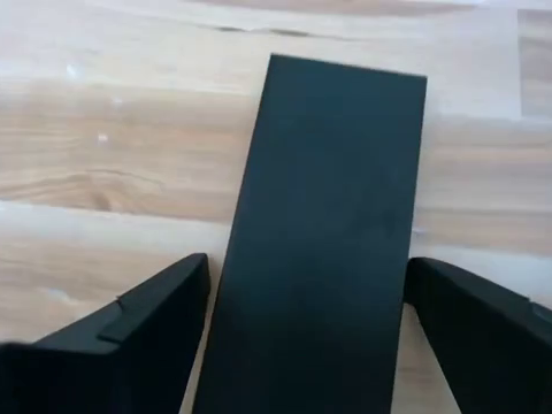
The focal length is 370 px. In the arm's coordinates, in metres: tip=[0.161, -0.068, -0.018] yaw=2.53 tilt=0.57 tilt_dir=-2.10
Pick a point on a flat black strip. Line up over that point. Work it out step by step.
Flat black strip: at (311, 230)
Spot straight below the gripper: (321, 269)
Gap right in the picture ≈ -0.003 m
Gap up in the picture ≈ 0.010 m
Picture right, in the arm's axes = (cos(yaw), sin(yaw)) = (cos(2.53), sin(2.53)) = (-0.819, 0.574)
Picture up, in the arm's axes = (-sin(yaw), cos(yaw)) = (-0.574, -0.819)
Move = gap right × picture right + gap up × picture up = -0.003 × (-0.819, 0.574) + 0.010 × (-0.574, -0.819) = (-0.003, -0.010) m
Target = tip + move = (0.161, -0.068) + (-0.003, -0.010) = (0.158, -0.078) m
Length of the move = √((-0.003)² + (-0.010)²) = 0.010 m
Lined up before the move (within 0.02 m)? 0.010 < 0.02, so yes
